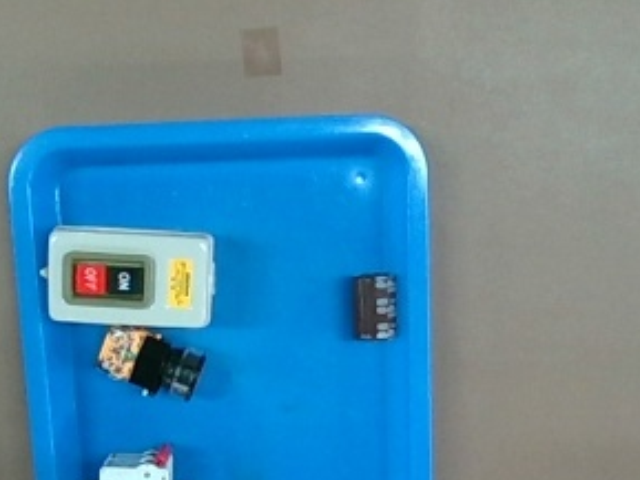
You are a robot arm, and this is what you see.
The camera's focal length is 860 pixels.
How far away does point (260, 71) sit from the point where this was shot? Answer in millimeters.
574 mm
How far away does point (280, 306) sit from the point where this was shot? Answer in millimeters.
579 mm
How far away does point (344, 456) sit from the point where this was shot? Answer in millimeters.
588 mm
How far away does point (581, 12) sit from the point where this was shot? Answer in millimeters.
589 mm
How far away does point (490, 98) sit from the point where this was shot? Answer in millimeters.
587 mm
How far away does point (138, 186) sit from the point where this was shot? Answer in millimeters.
569 mm
